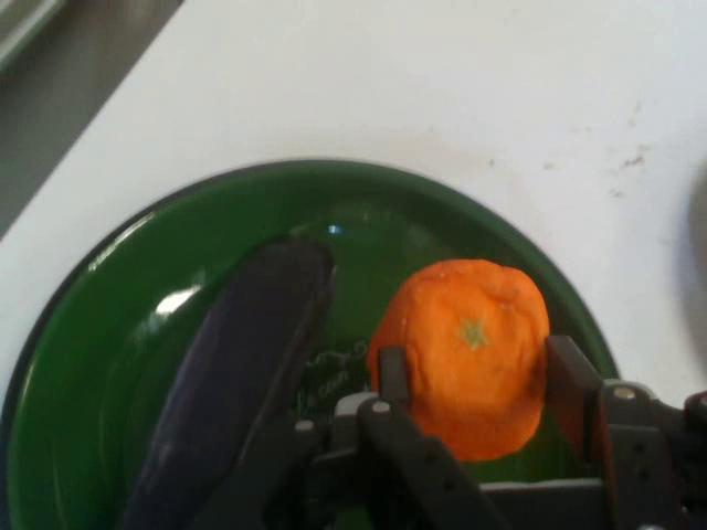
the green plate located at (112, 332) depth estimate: 26 cm
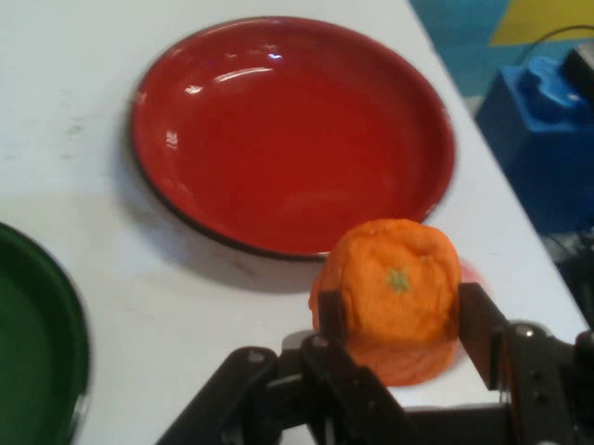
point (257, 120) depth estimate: 46 cm
